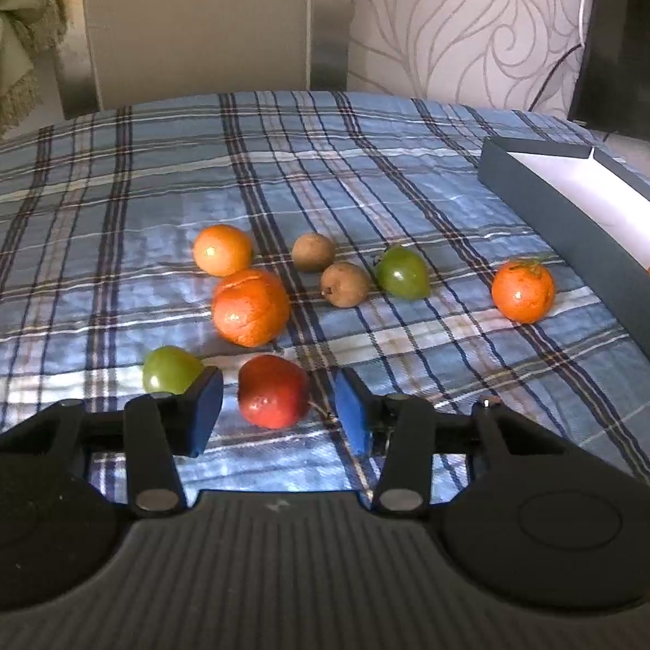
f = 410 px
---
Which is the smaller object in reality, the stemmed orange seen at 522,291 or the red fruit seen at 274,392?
the red fruit
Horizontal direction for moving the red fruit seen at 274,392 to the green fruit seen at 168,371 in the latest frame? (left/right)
left
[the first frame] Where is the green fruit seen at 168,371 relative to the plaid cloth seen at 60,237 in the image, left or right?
right
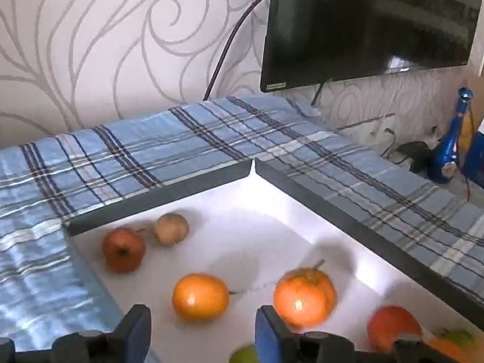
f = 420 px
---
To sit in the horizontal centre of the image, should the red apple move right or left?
right
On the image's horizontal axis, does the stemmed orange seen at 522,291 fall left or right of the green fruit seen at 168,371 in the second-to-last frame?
right
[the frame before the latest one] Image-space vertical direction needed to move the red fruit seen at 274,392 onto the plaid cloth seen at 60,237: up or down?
up
